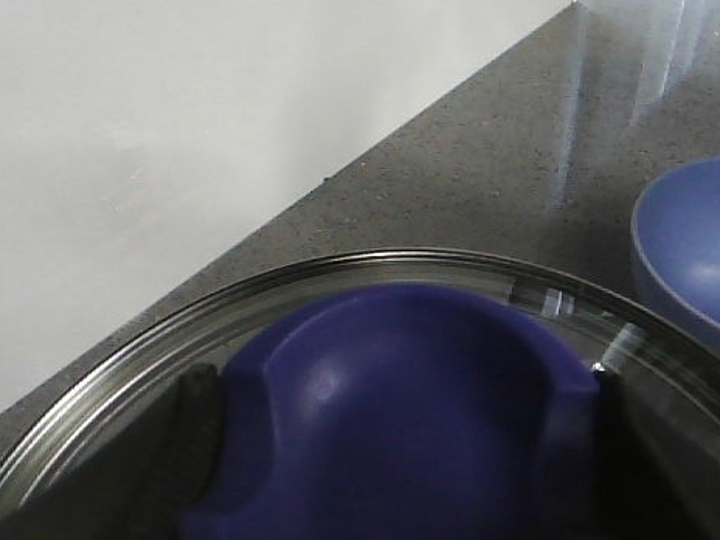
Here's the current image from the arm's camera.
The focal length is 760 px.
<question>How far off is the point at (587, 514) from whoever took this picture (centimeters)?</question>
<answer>roughly 9.9 centimeters</answer>
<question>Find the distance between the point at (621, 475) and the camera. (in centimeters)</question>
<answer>roughly 10.0 centimeters</answer>
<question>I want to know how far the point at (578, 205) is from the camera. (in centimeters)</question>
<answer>roughly 49.0 centimeters</answer>
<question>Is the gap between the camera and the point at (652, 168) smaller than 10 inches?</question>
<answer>no</answer>
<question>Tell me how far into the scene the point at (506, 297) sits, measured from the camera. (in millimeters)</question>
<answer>roughly 168 millimeters</answer>
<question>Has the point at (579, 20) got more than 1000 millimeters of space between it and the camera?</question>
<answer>no</answer>
